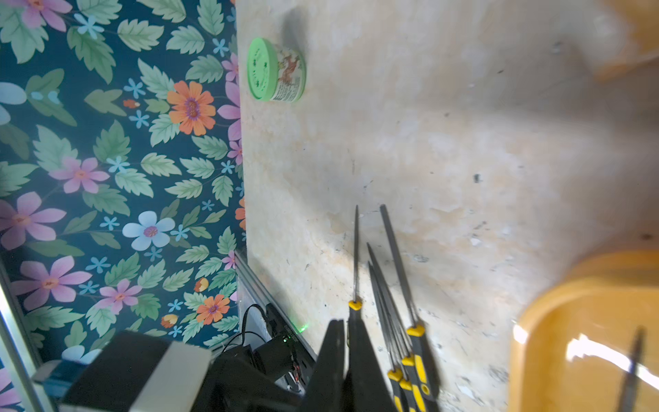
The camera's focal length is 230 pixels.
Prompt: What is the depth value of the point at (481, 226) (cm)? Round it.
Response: About 18cm

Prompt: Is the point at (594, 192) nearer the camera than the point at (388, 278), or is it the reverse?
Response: The point at (594, 192)

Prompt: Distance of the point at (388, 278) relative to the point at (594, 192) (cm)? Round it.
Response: About 17cm

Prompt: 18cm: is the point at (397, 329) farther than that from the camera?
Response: Yes

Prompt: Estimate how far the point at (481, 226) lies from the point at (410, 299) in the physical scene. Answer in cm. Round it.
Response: About 10cm

